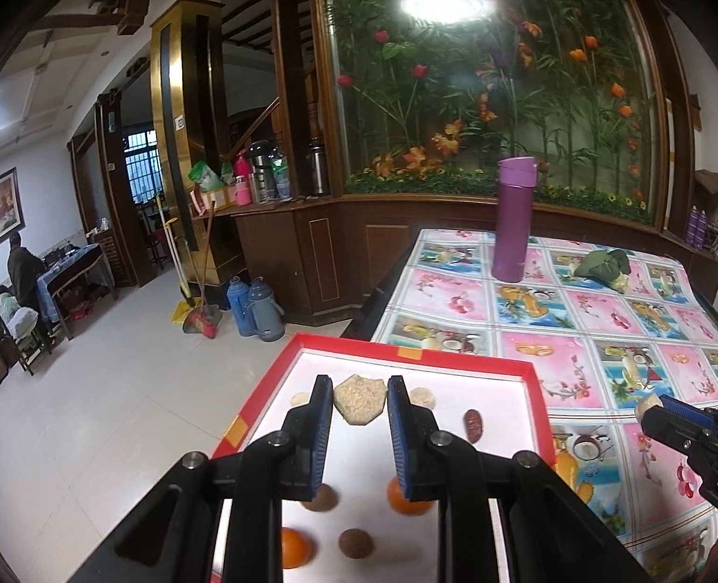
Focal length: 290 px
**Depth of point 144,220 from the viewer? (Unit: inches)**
114.8 in.

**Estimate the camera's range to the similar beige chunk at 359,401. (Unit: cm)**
11.3 cm.

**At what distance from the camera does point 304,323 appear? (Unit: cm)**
173.4 cm.

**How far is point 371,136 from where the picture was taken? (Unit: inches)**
52.3 in.

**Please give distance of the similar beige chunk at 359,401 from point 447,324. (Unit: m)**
0.292 m.

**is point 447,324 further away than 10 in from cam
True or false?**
True.

